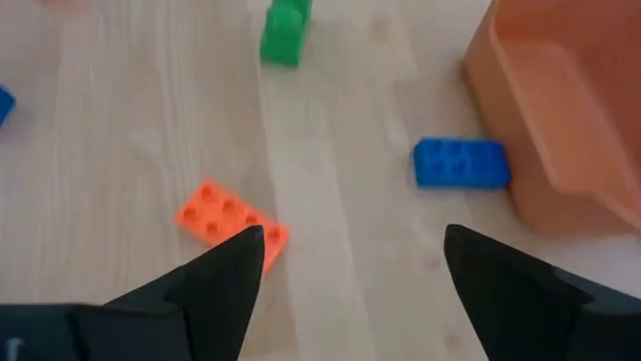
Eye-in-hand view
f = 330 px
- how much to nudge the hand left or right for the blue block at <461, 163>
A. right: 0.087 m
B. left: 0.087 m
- A
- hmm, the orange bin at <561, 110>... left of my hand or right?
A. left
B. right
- B
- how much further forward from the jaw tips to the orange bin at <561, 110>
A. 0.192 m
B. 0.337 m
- A
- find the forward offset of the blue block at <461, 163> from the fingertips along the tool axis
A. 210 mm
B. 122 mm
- B
